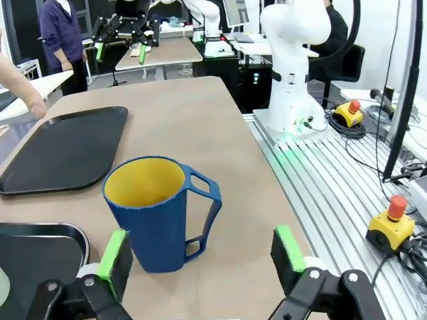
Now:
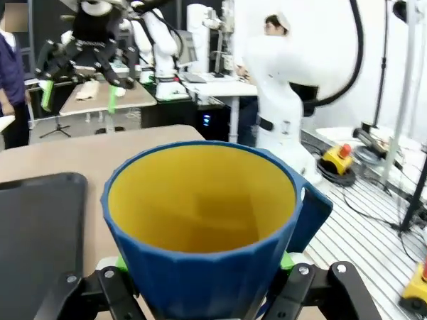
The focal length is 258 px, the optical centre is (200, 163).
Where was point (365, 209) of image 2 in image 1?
[363, 158]
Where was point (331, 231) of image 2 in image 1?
[324, 170]
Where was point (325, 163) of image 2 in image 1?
[336, 116]
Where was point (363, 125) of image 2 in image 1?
[385, 89]
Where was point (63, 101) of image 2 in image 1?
[119, 57]
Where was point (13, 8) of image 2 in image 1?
out of view
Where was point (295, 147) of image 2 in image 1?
[303, 96]
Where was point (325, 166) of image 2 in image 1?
[337, 119]
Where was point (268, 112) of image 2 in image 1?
[277, 66]
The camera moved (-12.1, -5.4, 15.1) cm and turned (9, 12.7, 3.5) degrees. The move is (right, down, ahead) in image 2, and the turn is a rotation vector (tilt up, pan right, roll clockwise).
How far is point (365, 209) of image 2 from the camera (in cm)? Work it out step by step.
Same point in image 1: (363, 158)
Lens distortion: too large to triangulate
Depth by eye ≈ 60.3 cm
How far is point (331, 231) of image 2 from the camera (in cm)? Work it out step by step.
Same point in image 1: (324, 170)
Lens distortion: too large to triangulate
Depth by eye ≈ 53.6 cm
